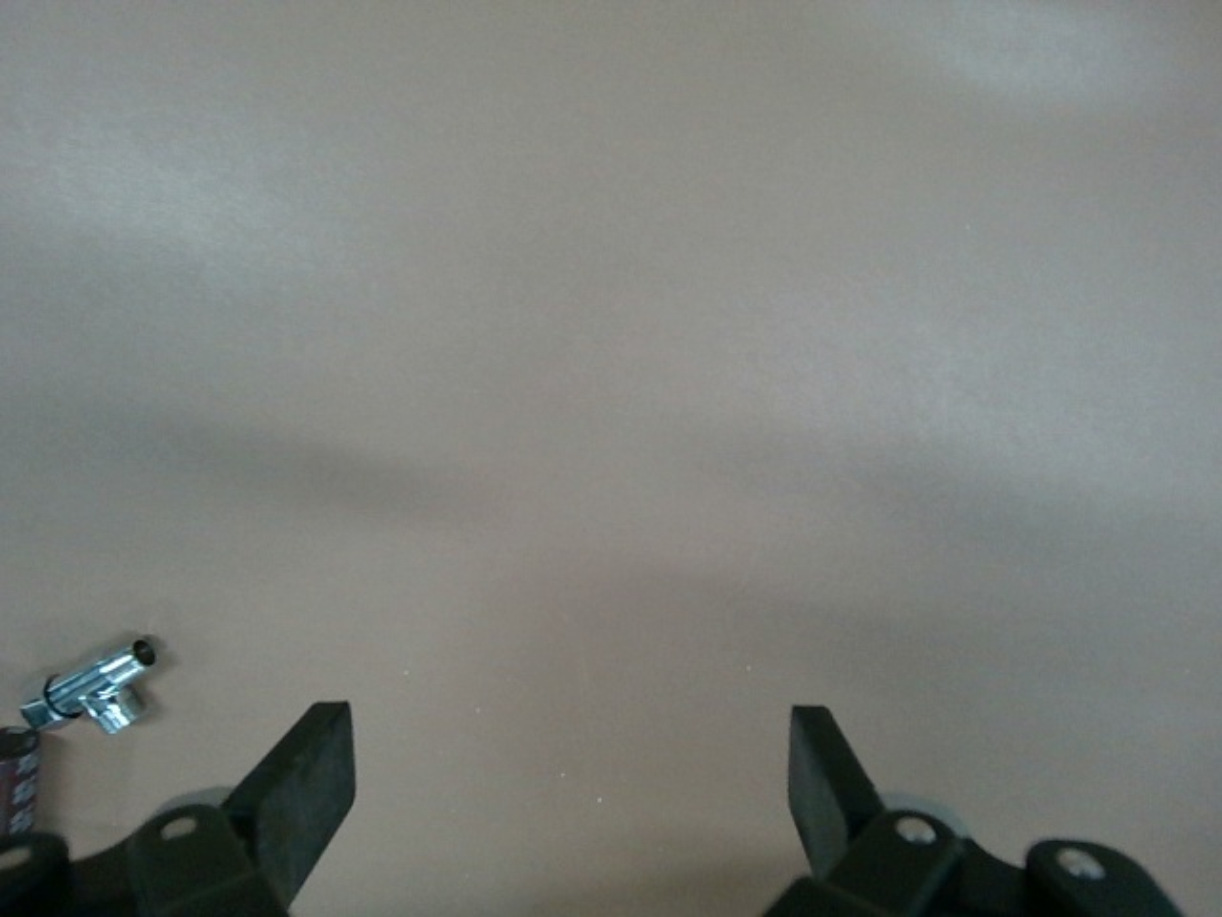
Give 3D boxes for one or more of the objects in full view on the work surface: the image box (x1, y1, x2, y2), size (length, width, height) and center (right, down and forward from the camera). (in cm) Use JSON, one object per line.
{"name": "chrome metal pipe fitting", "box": [21, 638, 157, 734], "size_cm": [6.4, 3.6, 2.1], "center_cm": [-25.0, 11.6, 36.5]}

